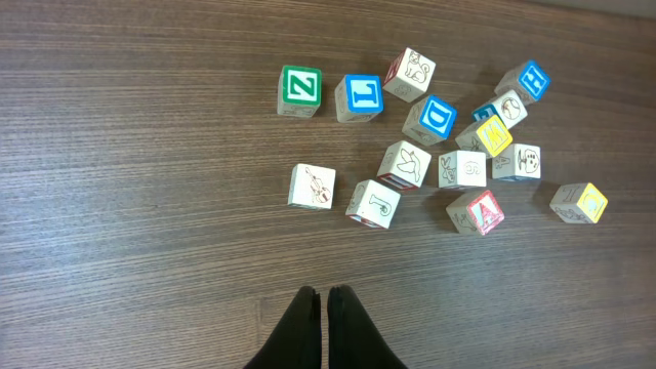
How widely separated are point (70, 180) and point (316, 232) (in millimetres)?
186

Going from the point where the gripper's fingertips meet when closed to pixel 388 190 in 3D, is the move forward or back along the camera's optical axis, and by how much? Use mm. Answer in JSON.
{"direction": "forward", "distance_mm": 169}

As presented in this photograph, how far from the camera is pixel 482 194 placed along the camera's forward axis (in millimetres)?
286

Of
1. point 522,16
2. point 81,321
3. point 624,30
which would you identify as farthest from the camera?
point 624,30

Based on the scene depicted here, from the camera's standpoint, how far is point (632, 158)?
15.18 inches

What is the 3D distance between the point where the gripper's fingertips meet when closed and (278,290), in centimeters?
18.2

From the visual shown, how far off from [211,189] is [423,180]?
7.34 inches

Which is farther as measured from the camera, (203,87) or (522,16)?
(522,16)

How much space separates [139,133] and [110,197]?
0.052 meters

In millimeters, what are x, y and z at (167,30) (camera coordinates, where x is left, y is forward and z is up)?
(130, 267, 125)

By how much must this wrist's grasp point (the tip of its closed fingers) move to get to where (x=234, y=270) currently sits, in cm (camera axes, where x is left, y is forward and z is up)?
(7.3, 16.4, -3.2)

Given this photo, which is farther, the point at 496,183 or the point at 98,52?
the point at 496,183

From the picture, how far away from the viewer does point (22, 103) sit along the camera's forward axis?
0.236m

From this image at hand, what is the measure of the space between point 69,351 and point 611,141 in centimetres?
55.2

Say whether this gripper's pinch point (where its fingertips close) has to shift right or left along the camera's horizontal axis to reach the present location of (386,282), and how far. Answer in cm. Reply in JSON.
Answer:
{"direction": "right", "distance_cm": 5.2}

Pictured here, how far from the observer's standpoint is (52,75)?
24.2 cm

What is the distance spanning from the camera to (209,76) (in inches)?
10.67

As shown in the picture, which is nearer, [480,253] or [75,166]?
[75,166]

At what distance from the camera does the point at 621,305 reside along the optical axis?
35.6cm

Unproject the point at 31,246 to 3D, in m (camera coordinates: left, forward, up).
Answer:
(0.205, 0.227, -0.042)

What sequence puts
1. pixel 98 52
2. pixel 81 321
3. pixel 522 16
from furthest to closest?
pixel 522 16, pixel 98 52, pixel 81 321

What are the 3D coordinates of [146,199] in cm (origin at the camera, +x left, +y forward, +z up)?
(13.7, 24.9, -1.1)

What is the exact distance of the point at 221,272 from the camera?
10.11 inches

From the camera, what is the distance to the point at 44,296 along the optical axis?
22.6 cm

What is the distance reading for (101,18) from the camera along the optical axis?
25.5cm

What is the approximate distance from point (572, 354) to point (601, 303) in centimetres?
6.4

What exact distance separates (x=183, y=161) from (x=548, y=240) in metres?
0.358
